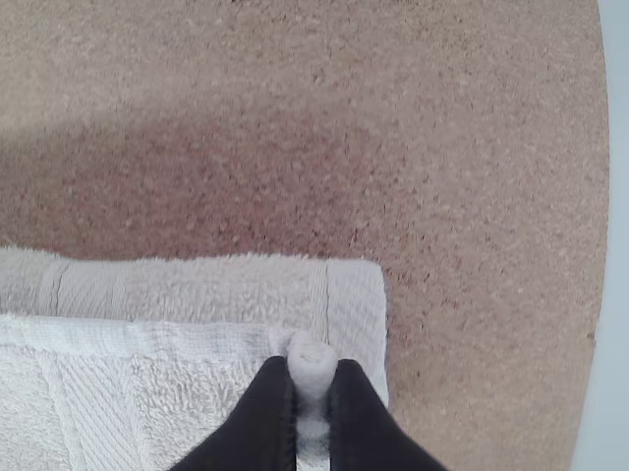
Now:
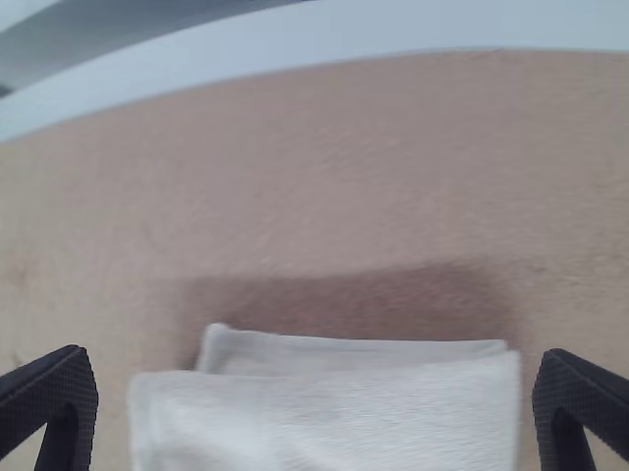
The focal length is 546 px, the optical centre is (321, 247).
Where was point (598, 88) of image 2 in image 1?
out of view
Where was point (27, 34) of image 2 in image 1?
out of view
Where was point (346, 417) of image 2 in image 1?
out of view
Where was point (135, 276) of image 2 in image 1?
out of view
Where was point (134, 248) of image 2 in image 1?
out of view
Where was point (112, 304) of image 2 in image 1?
out of view
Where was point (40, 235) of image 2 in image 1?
out of view
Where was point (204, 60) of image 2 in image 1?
out of view
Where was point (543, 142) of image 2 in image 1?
out of view
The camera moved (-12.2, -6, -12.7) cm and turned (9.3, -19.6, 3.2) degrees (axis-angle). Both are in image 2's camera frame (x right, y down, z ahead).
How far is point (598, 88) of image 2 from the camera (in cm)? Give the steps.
Same point in image 1: out of view, so can't triangulate
Depth by eye: about 28.9 cm
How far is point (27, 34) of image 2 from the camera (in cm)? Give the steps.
Same point in image 1: out of view, so can't triangulate
Depth by eye: about 28.9 cm
